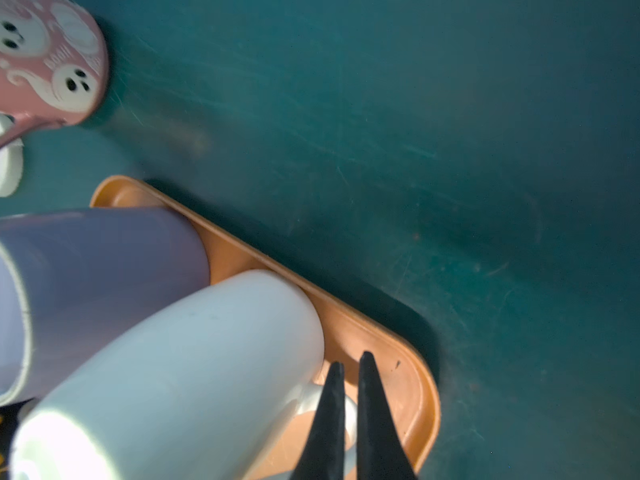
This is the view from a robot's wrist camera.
Operator: Could you check which is nearer to the camera, the spot at [524, 47] or the spot at [20, 66]?
(A) the spot at [524, 47]
(B) the spot at [20, 66]
Robot: A
Operator: Would the spot at [168, 315] be more than 0.3 m from the camera in this shot?
(A) No
(B) Yes
Robot: A
Operator: What's the camera depth reading for the spot at [428, 153]?
(A) 0.030 m
(B) 0.065 m
(C) 0.295 m
(D) 0.139 m
Robot: D
Operator: What depth would a depth sensor at the camera report for the spot at [633, 332]?
(A) 0.231 m
(B) 0.114 m
Robot: B
Operator: Distance, the spot at [168, 315] to the spot at [633, 332]?
(A) 0.102 m
(B) 0.204 m
Robot: B
Operator: Measure the straight-line distance from the spot at [20, 66] to the spot at [428, 153].
(A) 0.165 m
(B) 0.356 m
(C) 0.242 m
(D) 0.112 m
Robot: C
Operator: If you stretched a string from the spot at [524, 47] straight to the spot at [265, 365], how long would it be?
(A) 0.311 m
(B) 0.182 m
Robot: B
Operator: What's the distance to the spot at [265, 365] from the camera position?
(A) 0.071 m
(B) 0.025 m
(C) 0.042 m
(D) 0.122 m
Robot: D
